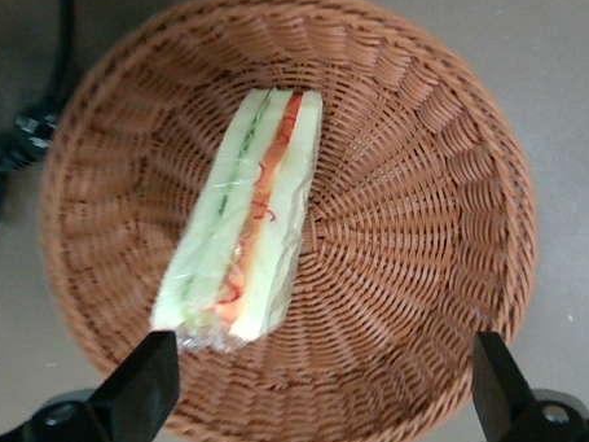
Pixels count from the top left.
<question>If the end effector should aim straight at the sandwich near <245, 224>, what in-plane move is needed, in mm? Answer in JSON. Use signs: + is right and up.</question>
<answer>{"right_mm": -48, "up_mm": 15}</answer>
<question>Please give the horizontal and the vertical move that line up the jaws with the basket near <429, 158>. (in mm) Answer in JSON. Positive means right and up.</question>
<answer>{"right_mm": 52, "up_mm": 38}</answer>
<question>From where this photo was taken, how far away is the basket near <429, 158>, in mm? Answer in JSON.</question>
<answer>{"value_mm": 321}</answer>
